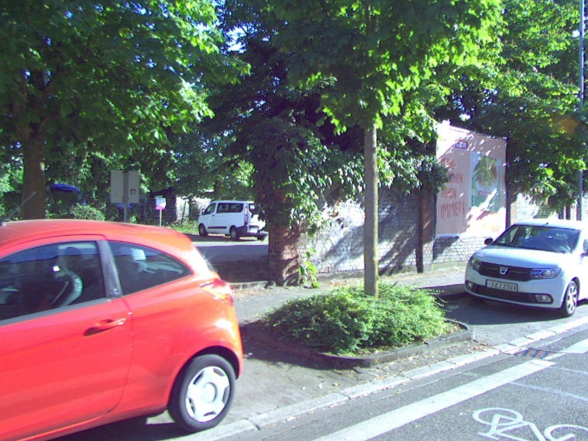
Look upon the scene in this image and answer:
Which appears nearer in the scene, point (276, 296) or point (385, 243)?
point (276, 296)

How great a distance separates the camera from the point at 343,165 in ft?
34.5

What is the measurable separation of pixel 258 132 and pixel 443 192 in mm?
5750

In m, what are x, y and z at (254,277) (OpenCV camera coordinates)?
(-0.72, 0.98, 9.69)

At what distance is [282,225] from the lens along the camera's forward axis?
32.2 feet

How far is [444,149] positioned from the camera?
44.6 ft

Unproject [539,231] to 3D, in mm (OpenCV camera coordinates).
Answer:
(4483, 185, 10341)

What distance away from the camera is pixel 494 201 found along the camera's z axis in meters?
15.4

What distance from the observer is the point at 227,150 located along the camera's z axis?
12.0 metres

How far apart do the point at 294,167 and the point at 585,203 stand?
48.8 ft

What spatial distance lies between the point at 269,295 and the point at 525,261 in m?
4.28

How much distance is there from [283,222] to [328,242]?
143 centimetres

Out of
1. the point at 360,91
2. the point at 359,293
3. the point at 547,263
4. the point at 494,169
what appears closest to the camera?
the point at 360,91

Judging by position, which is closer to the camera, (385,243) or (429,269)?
(385,243)

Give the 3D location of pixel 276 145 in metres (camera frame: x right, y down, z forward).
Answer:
(-0.33, -1.27, 9.51)

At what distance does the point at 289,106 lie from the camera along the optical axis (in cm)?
1147

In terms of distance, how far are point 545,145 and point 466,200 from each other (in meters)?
4.29

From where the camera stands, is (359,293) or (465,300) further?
(465,300)

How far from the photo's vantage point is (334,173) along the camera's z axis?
10403mm

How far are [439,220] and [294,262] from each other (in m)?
5.09

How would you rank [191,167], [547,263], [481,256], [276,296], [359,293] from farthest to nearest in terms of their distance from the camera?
[191,167]
[481,256]
[547,263]
[276,296]
[359,293]

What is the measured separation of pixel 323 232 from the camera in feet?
34.9

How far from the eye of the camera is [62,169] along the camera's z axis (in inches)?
1078
